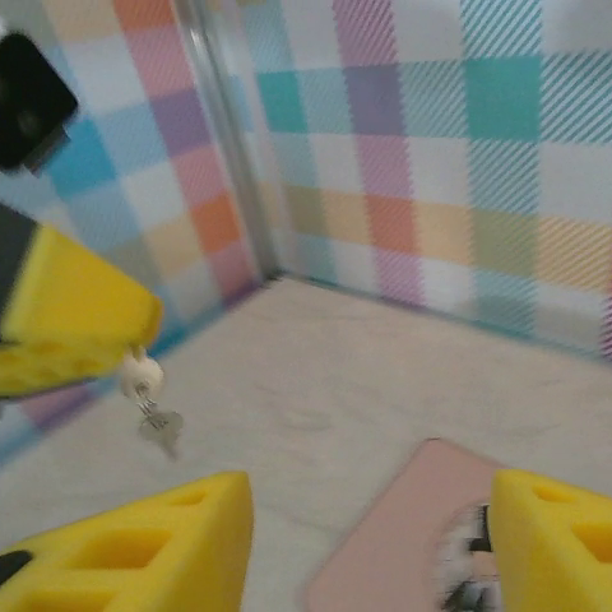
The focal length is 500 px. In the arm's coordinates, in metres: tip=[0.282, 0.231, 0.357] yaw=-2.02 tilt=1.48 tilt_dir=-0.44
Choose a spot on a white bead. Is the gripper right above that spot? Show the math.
White bead: at (139, 375)
Going straight down, the gripper lands: below the picture
Offset right in the picture: about -0.072 m
Offset up in the picture: about 0.057 m
Picture right, in the arm's axes = (cos(yaw), sin(yaw)) = (cos(-2.02), sin(-2.02)) = (-0.434, -0.901)
Picture up, in the arm's axes = (-sin(yaw), cos(yaw)) = (0.901, -0.434)
Move = offset right * picture right + offset up * picture up = -0.072 * (-0.434, -0.901) + 0.057 * (0.901, -0.434) = (0.083, 0.040) m
Target = tip + move = (0.282, 0.231) + (0.083, 0.040) = (0.365, 0.271) m
Length of the move = sqrt(0.083^2 + 0.040^2) = 0.092 m
Lined up (within 0.02 m)? 0.092 >= 0.02, so no
